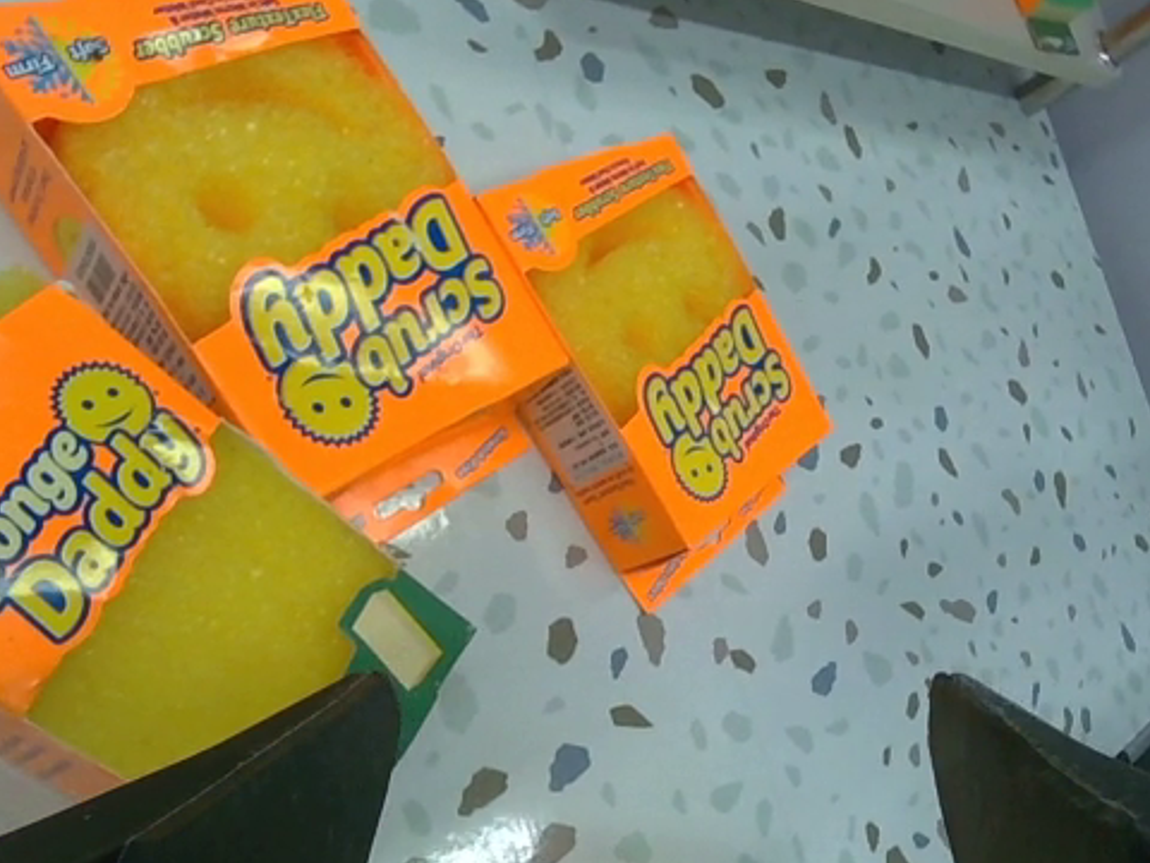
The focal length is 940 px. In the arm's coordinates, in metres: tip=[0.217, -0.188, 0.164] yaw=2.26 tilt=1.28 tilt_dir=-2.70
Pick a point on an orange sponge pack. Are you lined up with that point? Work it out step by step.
Orange sponge pack: at (212, 157)
Going straight down, the gripper lands at: (323, 771)
Gap right in the picture ≈ -0.064 m
Gap up in the picture ≈ 0.144 m
Picture right, in the arm's axes = (cos(yaw), sin(yaw)) = (cos(2.26), sin(2.26)) = (-0.636, 0.772)
Picture up, in the arm's axes = (-sin(yaw), cos(yaw)) = (-0.772, -0.636)
Move = gap right × picture right + gap up × picture up = -0.064 × (-0.636, 0.772) + 0.144 × (-0.772, -0.636) = (-0.070, -0.141) m
New position = tip + move = (0.217, -0.188) + (-0.070, -0.141) = (0.147, -0.329) m
Length of the move = √((-0.070)² + (-0.141)²) = 0.157 m
Lined up (within 0.02 m)? 0.157 ≥ 0.02, so no
